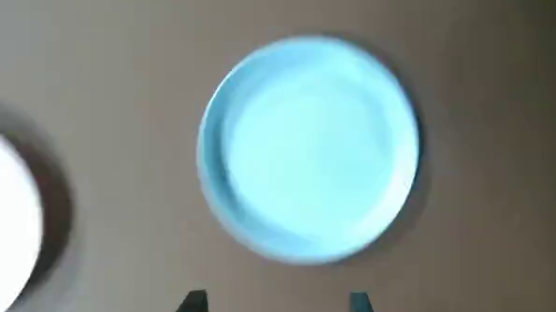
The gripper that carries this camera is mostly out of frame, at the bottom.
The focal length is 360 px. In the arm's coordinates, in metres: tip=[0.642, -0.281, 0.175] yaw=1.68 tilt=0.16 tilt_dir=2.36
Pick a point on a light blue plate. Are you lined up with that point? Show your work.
Light blue plate: pixel (308, 148)
Going straight down, the gripper lands at: (267, 238)
Gap right in the picture ~ 0.037 m
Gap up in the picture ~ 0.077 m
Picture right, in the arm's axes = (cos(yaw), sin(yaw)) = (cos(1.68), sin(1.68)) = (-0.109, 0.994)
Picture up, in the arm's axes = (-sin(yaw), cos(yaw)) = (-0.994, -0.109)
Move = gap right * picture right + gap up * picture up = 0.037 * (-0.109, 0.994) + 0.077 * (-0.994, -0.109) = (-0.081, 0.028) m
Target = tip + move = (0.642, -0.281) + (-0.081, 0.028) = (0.561, -0.253) m
Distance to move = sqrt((-0.081)**2 + 0.028**2) = 0.086 m
Lined up (within 0.02 m)? 0.086 >= 0.02, so no
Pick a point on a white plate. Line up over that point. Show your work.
White plate: pixel (21, 219)
Going straight down, the gripper lands at: (267, 238)
Gap right in the picture ~ -0.196 m
Gap up in the picture ~ 0.019 m
Picture right, in the arm's axes = (cos(yaw), sin(yaw)) = (cos(1.68), sin(1.68)) = (-0.109, 0.994)
Picture up, in the arm's axes = (-sin(yaw), cos(yaw)) = (-0.994, -0.109)
Move = gap right * picture right + gap up * picture up = -0.196 * (-0.109, 0.994) + 0.019 * (-0.994, -0.109) = (0.002, -0.197) m
Target = tip + move = (0.642, -0.281) + (0.002, -0.197) = (0.644, -0.478) m
Distance to move = sqrt(0.002**2 + (-0.197)**2) = 0.197 m
Lined up to begin with (within 0.02 m)? 0.197 >= 0.02, so no
